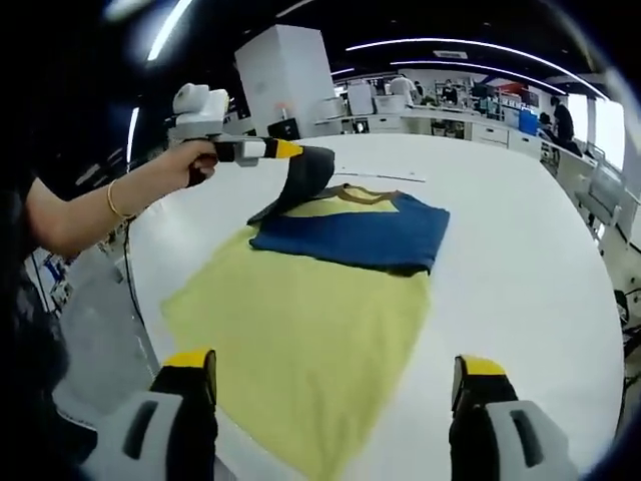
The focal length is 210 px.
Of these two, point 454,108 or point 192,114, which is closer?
point 192,114

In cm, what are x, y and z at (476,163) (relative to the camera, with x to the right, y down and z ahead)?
(44.2, -28.1, 48.5)

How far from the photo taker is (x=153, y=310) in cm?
27.4

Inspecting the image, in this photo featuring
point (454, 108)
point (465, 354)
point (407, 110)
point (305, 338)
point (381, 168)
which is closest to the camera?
point (465, 354)

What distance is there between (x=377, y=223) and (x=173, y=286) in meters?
0.38

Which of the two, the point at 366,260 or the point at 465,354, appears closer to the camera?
the point at 465,354

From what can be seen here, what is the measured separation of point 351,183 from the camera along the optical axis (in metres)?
0.48

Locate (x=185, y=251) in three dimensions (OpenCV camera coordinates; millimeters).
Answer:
(-332, -13, 406)

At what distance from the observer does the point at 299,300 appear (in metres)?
0.24

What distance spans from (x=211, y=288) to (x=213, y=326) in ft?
0.25

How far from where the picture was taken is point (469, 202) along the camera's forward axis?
1.087 feet

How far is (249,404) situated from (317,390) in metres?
0.07

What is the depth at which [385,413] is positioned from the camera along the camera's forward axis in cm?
13.1

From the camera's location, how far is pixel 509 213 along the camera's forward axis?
28.4 cm

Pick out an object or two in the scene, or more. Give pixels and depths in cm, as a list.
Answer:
- garment (356, 232): 31.1 cm

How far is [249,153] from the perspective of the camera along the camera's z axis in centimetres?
22.2

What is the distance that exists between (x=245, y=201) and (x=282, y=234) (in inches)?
10.49

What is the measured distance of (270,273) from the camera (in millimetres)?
288
